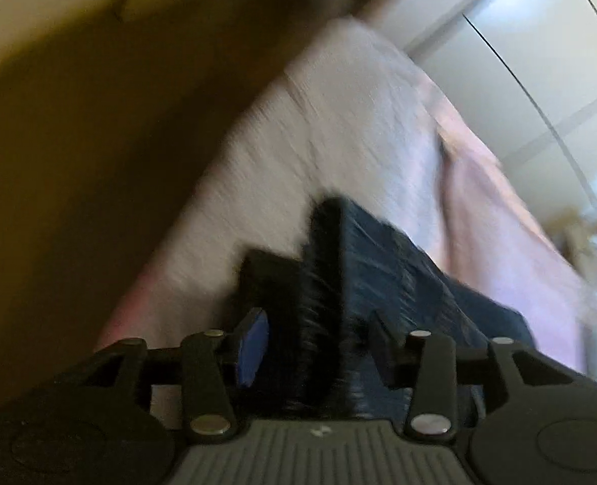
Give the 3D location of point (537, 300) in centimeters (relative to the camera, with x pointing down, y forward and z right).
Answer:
(10.6, 56.6, 41.8)

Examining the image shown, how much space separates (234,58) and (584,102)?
5.840ft

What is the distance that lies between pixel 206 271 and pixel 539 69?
1.91 metres

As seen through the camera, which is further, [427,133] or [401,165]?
[427,133]

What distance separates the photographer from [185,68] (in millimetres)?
1239

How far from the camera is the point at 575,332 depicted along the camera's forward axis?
2.345 ft

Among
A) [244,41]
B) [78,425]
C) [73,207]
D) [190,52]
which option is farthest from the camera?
[244,41]

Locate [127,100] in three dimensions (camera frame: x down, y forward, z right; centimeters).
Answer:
(-43.5, 103.6, -54.0)

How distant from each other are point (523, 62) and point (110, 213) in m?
1.85

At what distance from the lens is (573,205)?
6.504ft

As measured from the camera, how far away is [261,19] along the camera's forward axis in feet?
5.47

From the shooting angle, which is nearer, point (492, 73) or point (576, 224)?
point (492, 73)

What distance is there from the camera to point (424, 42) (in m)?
1.52

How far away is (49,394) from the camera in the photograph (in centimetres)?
6.3

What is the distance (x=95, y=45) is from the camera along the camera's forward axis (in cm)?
102.4

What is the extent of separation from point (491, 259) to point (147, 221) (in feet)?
2.65

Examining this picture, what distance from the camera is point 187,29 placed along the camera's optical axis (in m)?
1.32

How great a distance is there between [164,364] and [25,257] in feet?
2.78

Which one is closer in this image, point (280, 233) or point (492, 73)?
point (280, 233)

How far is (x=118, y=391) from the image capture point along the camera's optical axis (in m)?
0.07

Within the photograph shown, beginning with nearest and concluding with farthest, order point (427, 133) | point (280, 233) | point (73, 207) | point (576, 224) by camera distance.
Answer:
point (280, 233) < point (427, 133) < point (73, 207) < point (576, 224)

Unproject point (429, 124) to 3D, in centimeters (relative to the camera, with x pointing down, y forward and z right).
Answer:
(-23.0, 68.2, 25.4)

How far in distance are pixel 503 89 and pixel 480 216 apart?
142.6 centimetres
